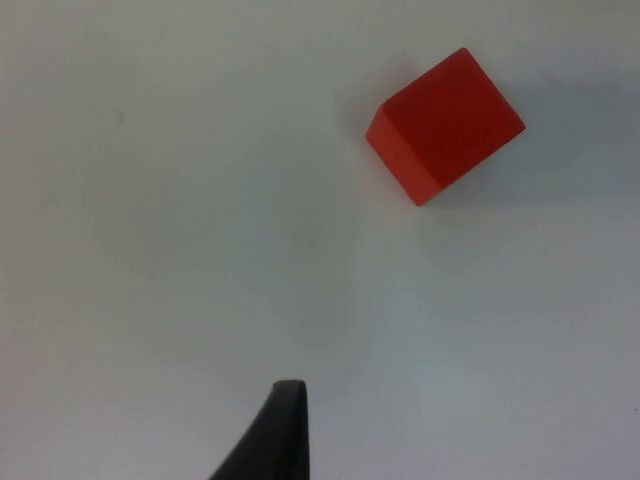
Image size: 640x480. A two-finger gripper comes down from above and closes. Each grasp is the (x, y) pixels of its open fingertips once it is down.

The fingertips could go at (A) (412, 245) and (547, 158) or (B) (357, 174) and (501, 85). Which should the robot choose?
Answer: B

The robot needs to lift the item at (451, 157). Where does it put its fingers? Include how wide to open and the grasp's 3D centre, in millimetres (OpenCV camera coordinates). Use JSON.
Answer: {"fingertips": [[404, 84], [473, 187]], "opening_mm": 64, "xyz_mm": [58, -59, 313]}

